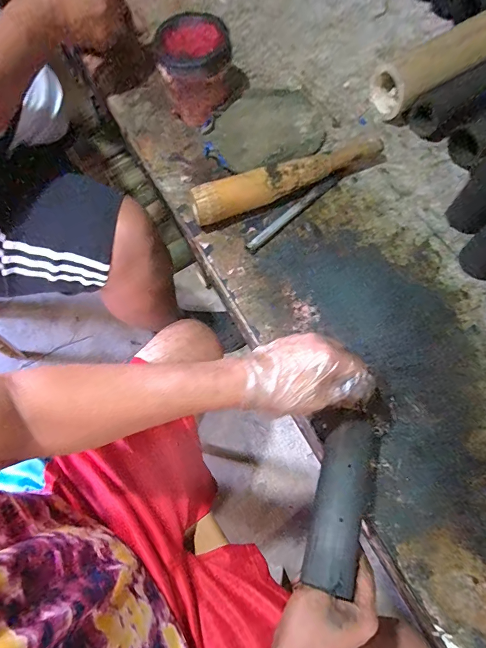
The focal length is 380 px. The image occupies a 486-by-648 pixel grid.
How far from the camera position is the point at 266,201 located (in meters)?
0.55

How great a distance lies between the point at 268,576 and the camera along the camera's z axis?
19.38 inches

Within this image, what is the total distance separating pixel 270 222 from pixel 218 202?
81 millimetres

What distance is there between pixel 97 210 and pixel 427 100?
20.71 inches

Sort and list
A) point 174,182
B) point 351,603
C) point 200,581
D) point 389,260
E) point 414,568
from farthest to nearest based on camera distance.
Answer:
point 174,182 > point 389,260 > point 200,581 > point 414,568 > point 351,603

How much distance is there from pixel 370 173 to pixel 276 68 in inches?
10.25

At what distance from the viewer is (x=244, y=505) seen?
887 millimetres

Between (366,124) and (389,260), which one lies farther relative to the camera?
(366,124)

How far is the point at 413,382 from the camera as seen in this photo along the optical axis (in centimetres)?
46.5

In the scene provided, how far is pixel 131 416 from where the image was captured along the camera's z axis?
33.3cm

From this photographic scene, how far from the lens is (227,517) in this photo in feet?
2.87

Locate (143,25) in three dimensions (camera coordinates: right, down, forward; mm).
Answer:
(-189, -551, 747)

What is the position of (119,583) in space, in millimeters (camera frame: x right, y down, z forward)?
(-115, 242, 320)

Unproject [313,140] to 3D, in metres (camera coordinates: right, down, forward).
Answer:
(0.103, -0.271, 0.601)

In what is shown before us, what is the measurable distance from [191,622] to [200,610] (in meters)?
0.02

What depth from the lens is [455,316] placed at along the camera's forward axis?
19.66 inches

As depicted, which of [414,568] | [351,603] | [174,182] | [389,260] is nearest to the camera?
[351,603]

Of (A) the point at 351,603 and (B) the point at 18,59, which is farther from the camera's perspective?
(B) the point at 18,59

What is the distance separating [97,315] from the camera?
3.496ft

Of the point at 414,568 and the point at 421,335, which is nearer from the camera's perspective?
the point at 414,568

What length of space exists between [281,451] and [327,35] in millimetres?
844

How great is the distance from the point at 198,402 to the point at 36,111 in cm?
54.4

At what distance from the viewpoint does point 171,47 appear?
1.843ft
